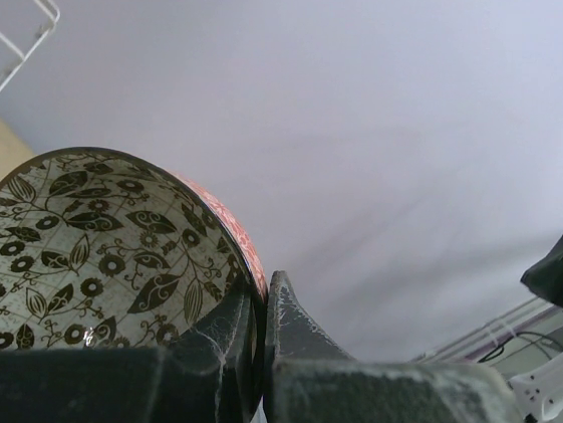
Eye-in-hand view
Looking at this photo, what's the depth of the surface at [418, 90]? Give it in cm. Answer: Roughly 59.9 centimetres.
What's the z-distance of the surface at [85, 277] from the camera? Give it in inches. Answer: Its depth is about 6.6 inches.
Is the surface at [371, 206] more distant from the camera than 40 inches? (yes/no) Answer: no
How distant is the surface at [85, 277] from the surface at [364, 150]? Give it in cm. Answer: It comes to 52.5 centimetres.
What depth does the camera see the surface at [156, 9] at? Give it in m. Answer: It's 0.508 metres away.
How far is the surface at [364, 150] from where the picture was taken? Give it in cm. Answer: I'd estimate 62.9 centimetres.
